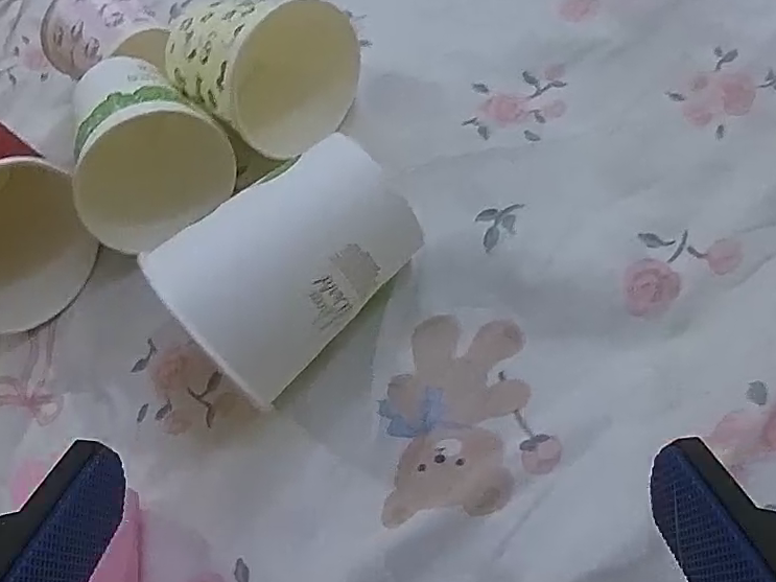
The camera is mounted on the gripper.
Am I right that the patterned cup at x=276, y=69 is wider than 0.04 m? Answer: yes
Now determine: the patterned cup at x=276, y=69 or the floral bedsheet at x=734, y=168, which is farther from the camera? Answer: the patterned cup
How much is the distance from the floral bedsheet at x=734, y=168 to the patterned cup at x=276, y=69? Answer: 18.8 cm
